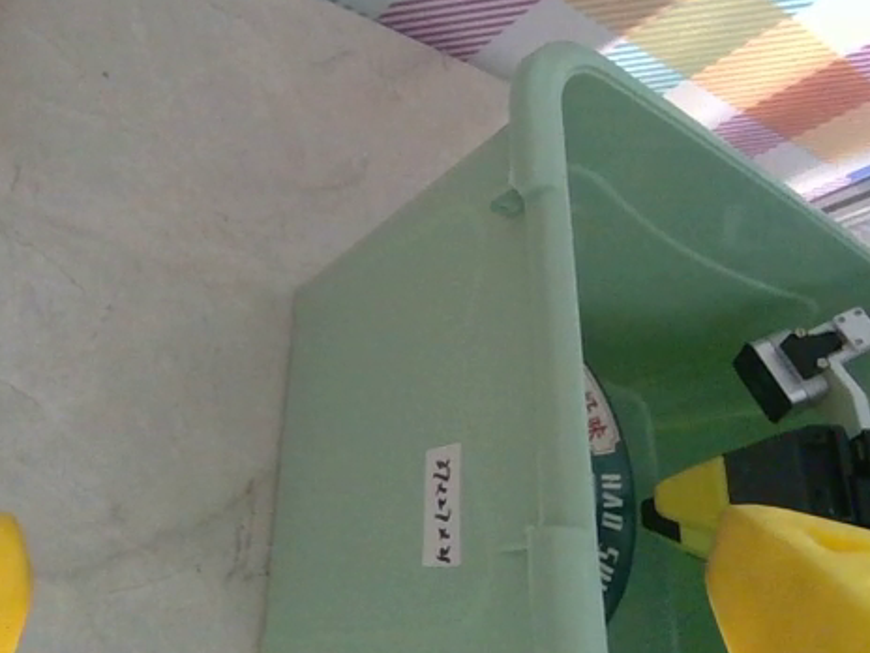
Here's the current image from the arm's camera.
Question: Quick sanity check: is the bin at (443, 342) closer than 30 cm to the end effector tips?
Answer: yes

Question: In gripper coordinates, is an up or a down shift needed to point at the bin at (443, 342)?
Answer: down

